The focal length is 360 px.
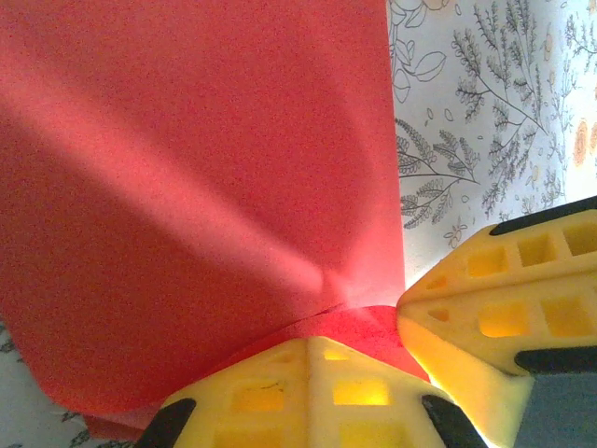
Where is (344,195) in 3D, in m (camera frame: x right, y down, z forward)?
(0.012, -0.008, 0.101)

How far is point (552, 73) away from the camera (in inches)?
8.07

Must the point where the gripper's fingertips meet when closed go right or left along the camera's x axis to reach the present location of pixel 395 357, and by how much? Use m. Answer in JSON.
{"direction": "right", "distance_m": 0.026}

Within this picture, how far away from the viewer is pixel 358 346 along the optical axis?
0.348 ft

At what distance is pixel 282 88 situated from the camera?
0.083 metres

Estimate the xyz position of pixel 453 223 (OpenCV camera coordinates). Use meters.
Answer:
(0.062, 0.000, 0.147)

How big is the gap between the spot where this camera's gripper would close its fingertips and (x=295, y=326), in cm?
0.9

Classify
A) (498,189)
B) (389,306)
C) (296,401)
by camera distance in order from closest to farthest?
(296,401)
(389,306)
(498,189)

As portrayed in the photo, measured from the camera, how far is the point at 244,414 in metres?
0.060

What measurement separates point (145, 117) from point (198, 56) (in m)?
0.016

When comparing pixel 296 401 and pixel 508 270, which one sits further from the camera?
pixel 508 270

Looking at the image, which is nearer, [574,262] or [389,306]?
[574,262]

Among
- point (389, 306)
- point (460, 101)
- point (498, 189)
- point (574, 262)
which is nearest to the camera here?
point (574, 262)

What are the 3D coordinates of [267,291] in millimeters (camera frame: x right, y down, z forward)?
(-8, 16, 87)

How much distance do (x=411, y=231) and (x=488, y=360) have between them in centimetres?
5.6

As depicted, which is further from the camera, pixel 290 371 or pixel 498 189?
pixel 498 189

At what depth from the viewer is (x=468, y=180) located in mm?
152

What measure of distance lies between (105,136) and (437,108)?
109 mm

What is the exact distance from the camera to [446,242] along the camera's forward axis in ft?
0.476

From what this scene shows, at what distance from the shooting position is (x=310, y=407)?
0.061 metres

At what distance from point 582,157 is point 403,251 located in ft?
0.782

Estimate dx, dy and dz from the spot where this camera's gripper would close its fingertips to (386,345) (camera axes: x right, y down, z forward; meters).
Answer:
(0.024, 0.002, 0.016)

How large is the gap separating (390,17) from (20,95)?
0.311 feet

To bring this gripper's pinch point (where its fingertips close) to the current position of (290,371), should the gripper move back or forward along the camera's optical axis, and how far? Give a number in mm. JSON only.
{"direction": "back", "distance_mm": 20}

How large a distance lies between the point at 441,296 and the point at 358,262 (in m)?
0.025

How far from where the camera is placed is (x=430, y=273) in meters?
0.108

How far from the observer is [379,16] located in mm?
102
